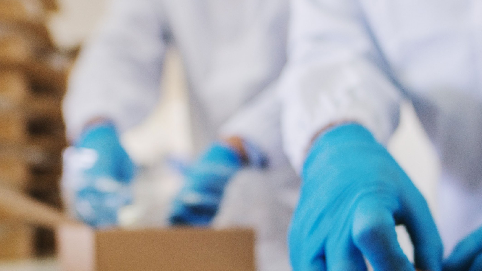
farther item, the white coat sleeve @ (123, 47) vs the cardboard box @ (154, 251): the white coat sleeve
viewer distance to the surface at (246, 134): 94.4 cm
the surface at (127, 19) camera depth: 117.5 cm
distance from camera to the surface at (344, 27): 77.1 cm
